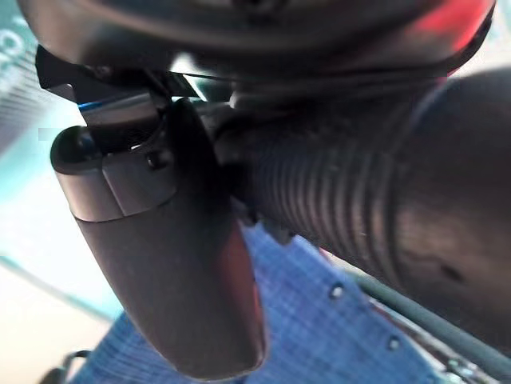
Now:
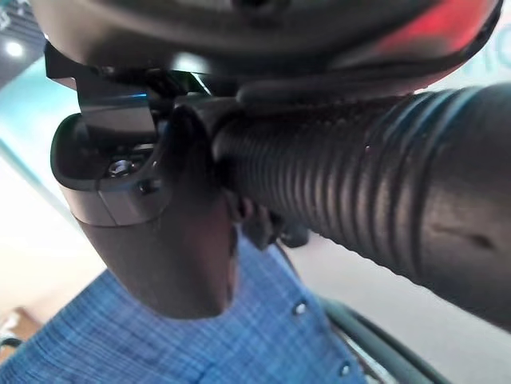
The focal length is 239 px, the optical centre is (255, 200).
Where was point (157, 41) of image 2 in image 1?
on the gripper
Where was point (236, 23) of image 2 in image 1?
on the gripper
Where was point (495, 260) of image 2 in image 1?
on the gripper
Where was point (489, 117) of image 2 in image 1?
on the gripper
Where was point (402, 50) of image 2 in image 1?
on the gripper
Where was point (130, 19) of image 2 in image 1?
on the gripper
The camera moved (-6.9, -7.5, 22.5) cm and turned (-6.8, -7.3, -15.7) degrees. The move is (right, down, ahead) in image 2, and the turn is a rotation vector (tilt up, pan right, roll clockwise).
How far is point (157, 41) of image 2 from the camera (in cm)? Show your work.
Match in image 1: it moves with the camera, so can't triangulate
Estimated depth ≈ 4.6 cm
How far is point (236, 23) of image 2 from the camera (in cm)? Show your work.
Match in image 1: it moves with the camera, so can't triangulate
Estimated depth ≈ 4.2 cm
